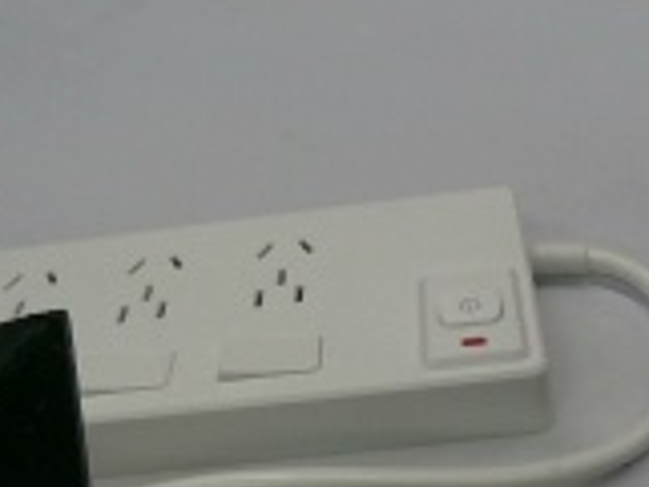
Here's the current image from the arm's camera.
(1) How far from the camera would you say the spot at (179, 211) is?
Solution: 0.363m
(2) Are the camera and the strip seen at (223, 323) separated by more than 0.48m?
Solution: no
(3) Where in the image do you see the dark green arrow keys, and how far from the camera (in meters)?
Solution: not in view
